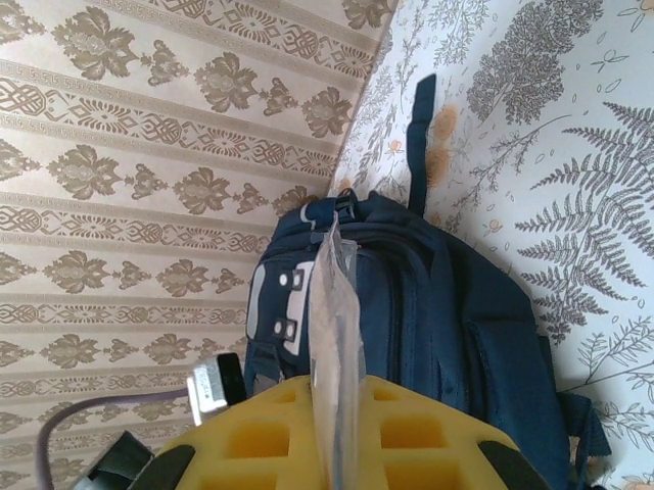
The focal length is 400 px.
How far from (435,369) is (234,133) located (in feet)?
1.249

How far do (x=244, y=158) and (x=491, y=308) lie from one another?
14.86 inches

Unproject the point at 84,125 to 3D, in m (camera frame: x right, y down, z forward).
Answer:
(-0.271, -0.132, 0.436)

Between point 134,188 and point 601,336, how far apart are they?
19.51 inches

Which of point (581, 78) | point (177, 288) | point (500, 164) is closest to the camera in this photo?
point (581, 78)

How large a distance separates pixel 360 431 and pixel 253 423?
0.019 meters

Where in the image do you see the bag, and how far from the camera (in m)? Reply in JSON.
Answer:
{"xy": [460, 306], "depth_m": 0.262}

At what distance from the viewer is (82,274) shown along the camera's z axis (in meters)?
0.523

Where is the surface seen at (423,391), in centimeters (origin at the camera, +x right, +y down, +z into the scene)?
(6.3, 10.0, 27.0)

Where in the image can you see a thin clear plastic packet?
(335, 296)

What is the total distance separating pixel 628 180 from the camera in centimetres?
23.6

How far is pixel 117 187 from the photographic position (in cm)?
48.3

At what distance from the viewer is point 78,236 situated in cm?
49.6

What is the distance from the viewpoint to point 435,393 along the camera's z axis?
0.260 metres

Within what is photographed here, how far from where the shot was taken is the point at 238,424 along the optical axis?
6.9cm

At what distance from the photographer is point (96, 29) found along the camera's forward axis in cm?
39.6

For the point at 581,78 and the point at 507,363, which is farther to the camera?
the point at 581,78

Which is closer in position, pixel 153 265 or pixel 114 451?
pixel 114 451

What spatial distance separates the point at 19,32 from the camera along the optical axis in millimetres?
376
